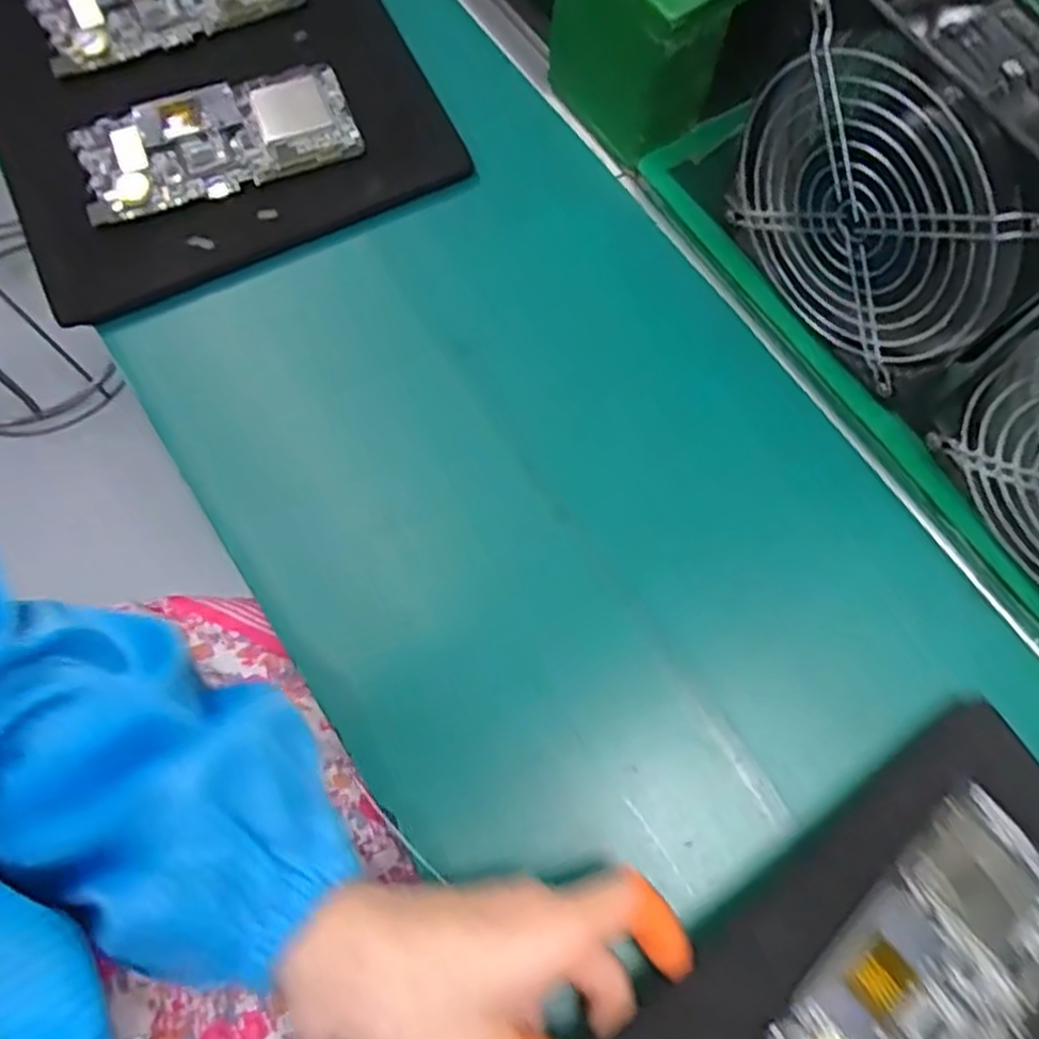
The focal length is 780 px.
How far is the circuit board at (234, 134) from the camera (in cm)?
46.8
